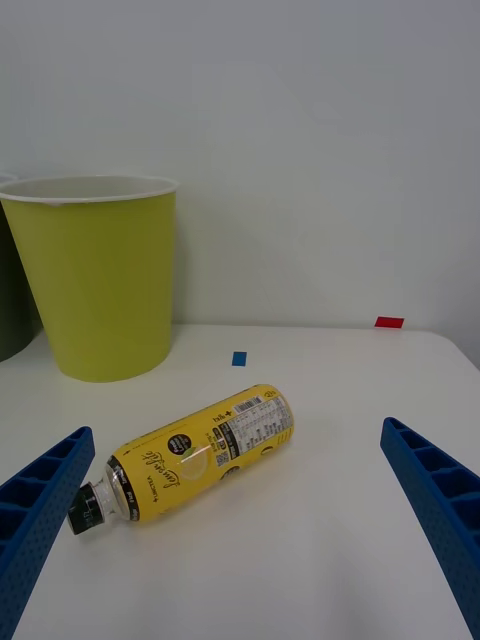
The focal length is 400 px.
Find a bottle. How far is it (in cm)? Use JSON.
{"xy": [154, 474], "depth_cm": 30.0}
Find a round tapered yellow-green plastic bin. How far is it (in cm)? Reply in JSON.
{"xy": [100, 272], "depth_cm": 42.5}
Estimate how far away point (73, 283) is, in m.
0.427
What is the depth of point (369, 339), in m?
0.616
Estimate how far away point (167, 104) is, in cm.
50.9
